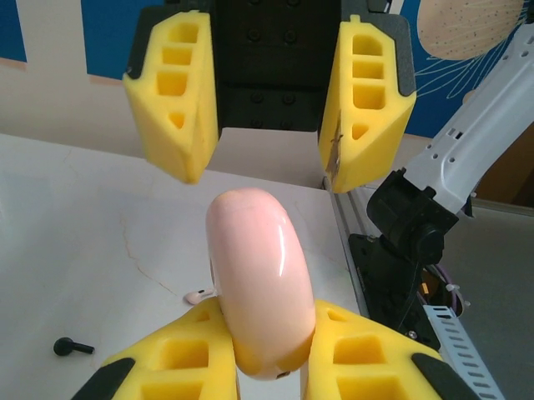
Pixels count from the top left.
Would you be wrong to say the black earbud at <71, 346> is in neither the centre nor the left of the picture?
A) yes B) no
A)
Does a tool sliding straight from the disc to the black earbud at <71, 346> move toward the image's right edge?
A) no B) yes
A)
